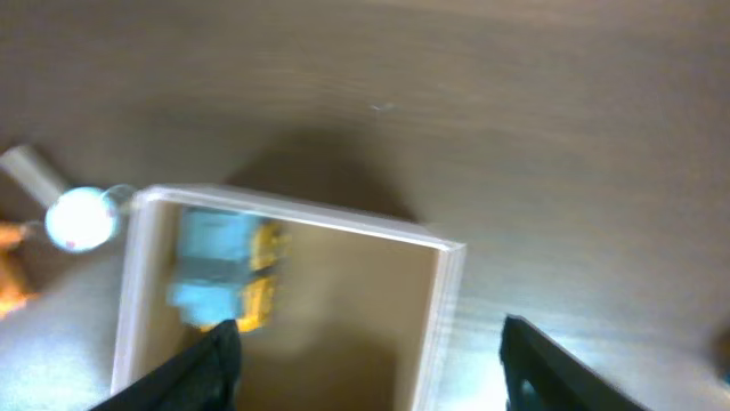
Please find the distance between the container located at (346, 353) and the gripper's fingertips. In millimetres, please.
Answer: Approximately 247 millimeters.
